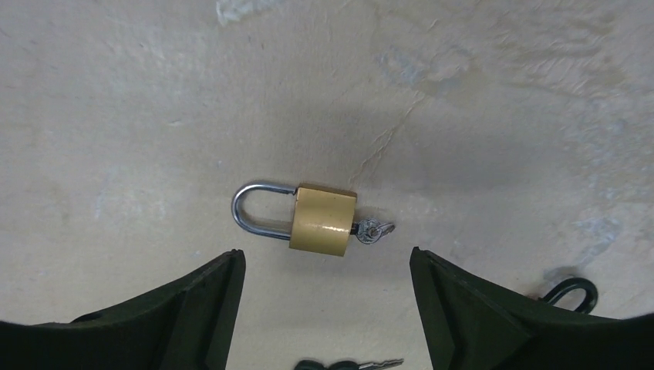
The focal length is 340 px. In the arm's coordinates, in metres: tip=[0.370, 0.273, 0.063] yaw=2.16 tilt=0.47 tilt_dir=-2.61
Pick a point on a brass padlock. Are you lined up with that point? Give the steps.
Brass padlock: at (323, 227)
Going straight down, the gripper lands at: (327, 222)
Error right in the image ~ -0.002 m
Error up in the image ~ -0.003 m
Image right, in the arm's axes = (cos(yaw), sin(yaw)) = (cos(2.16), sin(2.16)) = (-0.556, 0.831)
Image up, in the arm's axes = (-sin(yaw), cos(yaw)) = (-0.831, -0.556)
Move = error right * image right + error up * image up = -0.002 * (-0.556, 0.831) + (-0.003) * (-0.831, -0.556) = (0.004, 0.000) m
Target = tip + move = (0.370, 0.273) + (0.004, 0.000) = (0.374, 0.273) m
Distance to move = sqrt(0.004**2 + 0.000**2) = 0.004 m
Lined up (within 0.02 m)? 0.004 < 0.02, so yes
